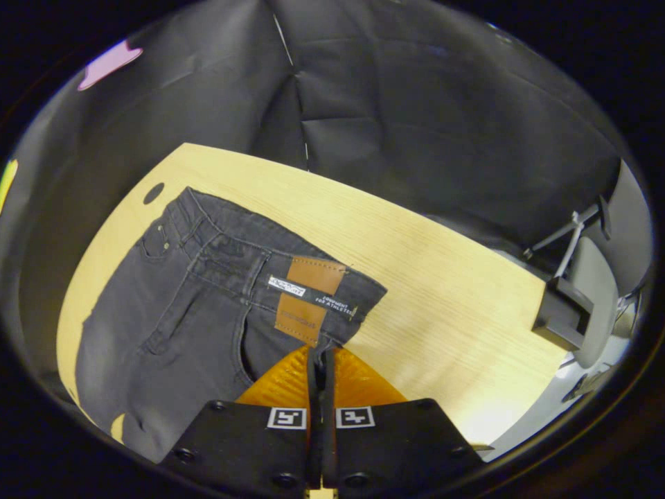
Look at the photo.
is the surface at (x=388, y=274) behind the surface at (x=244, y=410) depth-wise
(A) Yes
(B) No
(A) Yes
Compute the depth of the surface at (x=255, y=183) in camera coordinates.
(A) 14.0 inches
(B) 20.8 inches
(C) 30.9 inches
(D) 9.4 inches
(D) 9.4 inches
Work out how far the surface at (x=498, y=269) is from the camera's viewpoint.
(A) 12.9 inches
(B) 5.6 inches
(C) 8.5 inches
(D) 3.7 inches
(B) 5.6 inches
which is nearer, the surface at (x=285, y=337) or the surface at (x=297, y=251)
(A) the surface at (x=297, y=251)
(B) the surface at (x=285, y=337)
(B) the surface at (x=285, y=337)
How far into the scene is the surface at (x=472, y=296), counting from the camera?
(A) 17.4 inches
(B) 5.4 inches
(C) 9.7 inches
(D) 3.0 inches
(B) 5.4 inches
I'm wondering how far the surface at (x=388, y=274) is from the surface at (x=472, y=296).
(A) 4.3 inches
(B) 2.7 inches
(B) 2.7 inches
